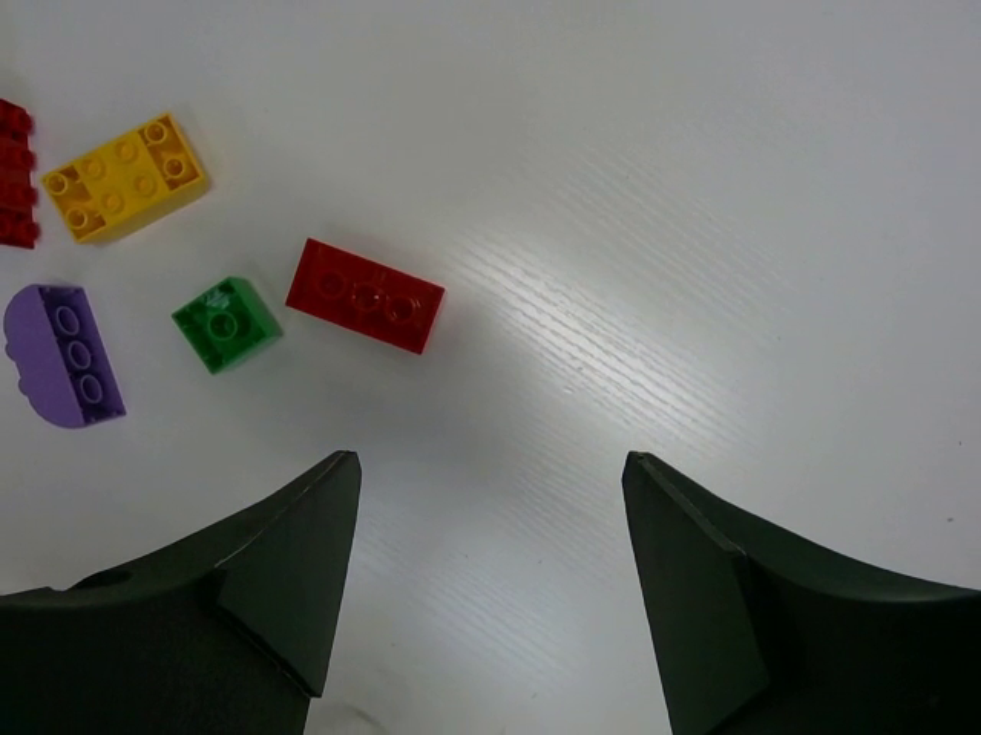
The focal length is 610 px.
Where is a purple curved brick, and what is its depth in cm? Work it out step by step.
Position in the image: (55, 351)
Edge pixels: (33, 285), (81, 425)
Span in the image = √((81 - 33)² + (425 - 285)²) = 148 px
Actual span ≈ 6.2 cm
Distance from the camera = focal length · actual span / span in the image = 610 · 6.2 / 148 = 25.6 cm
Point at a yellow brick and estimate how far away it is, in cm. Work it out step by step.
Position in the image: (144, 175)
Edge pixels: (63, 217), (192, 150)
Span in the image = √((192 - 63)² + (217 - 150)²) = 145 px
Actual span ≈ 6.1 cm
Distance from the camera = focal length · actual span / span in the image = 610 · 6.1 / 145 = 25.7 cm
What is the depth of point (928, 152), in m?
0.287
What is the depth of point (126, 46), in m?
0.270
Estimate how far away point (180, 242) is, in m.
0.279
